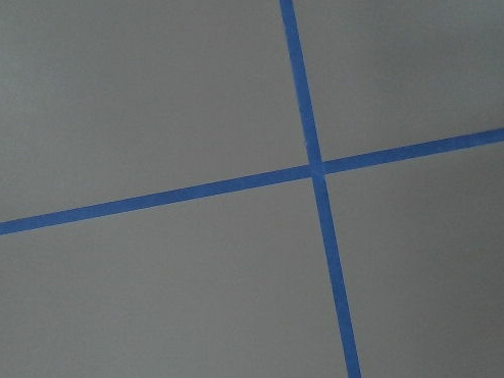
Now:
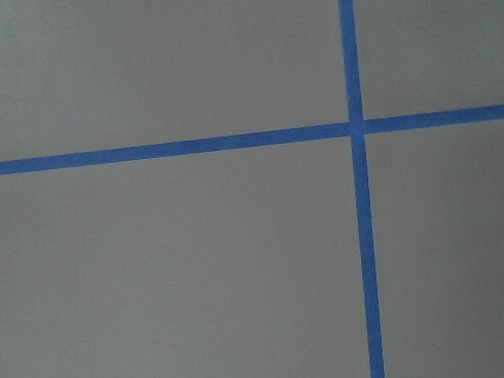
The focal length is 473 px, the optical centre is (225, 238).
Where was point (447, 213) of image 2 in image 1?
[407, 241]
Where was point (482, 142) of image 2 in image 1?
[433, 173]
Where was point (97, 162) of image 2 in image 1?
[81, 217]
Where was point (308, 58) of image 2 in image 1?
[267, 110]
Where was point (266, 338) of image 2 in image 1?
[250, 371]
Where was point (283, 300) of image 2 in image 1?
[262, 333]
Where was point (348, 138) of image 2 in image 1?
[310, 179]
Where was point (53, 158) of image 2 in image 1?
[41, 217]
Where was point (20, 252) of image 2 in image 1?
[16, 306]
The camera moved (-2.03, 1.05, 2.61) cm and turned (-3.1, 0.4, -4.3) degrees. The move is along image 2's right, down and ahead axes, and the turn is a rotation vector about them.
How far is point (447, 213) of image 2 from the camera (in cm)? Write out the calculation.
Same point in image 1: (407, 241)
Lens distortion: small
Without the rotation = (407, 241) rotated by (3.1, -0.4, 4.3) degrees = (404, 229)
Disparity in x = 404 - 447 = -43 px
Pixels from centre = 404 - 225 = 179 px
Depth = (focal length × move right - pixels from centre × move ahead) / disparity = (473 × (-2.03) - 179 × 2.61) / (-43) = (-960.19 - 467.19) / (-43) = -1427.38 / (-43) = 33.2 cm
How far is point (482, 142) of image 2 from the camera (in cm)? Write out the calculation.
Same point in image 1: (433, 173)
Lens distortion: small
Without the rotation = (433, 173) rotated by (3.1, -0.4, 4.3) degrees = (436, 163)
Disparity in x = 436 - 482 = -46 px
Pixels from centre = 436 - 225 = 211 px
Depth = (focal length × move right - pixels from centre × move ahead) / disparity = (473 × (-2.03) - 211 × 2.61) / (-46) = (-960.19 - 550.71) / (-46) = -1510.9 / (-46) = 32.8 cm
